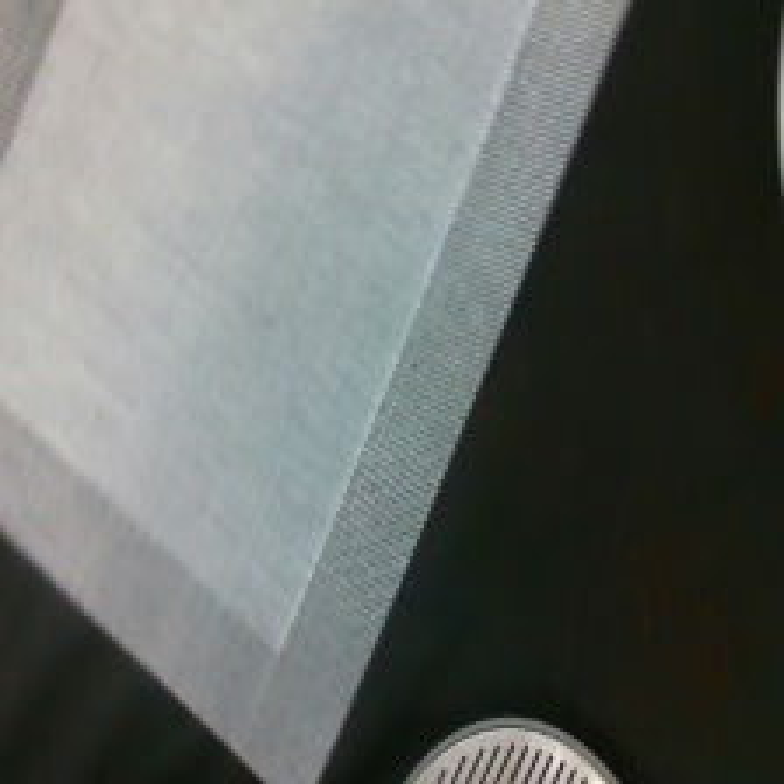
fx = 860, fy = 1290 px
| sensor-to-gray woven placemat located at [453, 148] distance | 46 centimeters |
